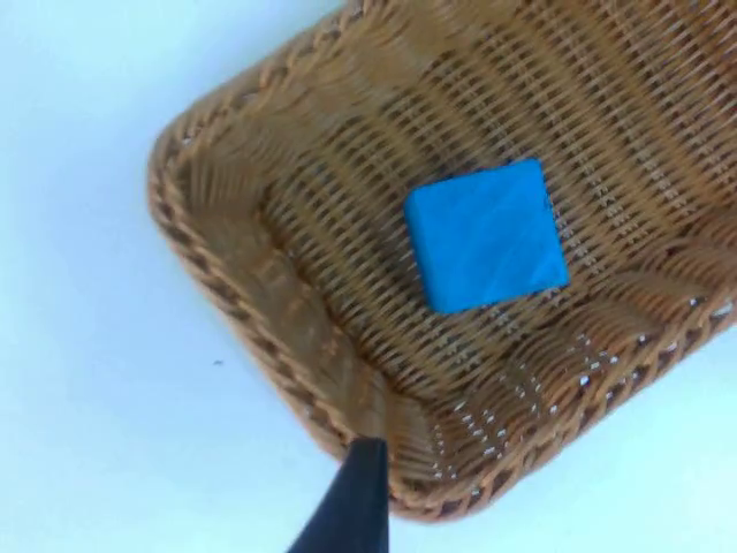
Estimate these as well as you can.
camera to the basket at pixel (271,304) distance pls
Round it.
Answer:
Roughly 11 inches
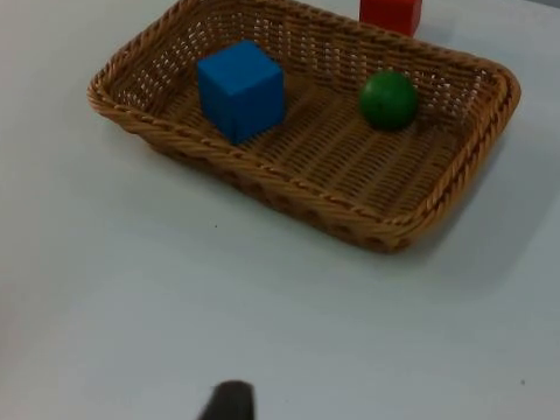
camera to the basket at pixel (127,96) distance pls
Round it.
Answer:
Roughly 22 inches
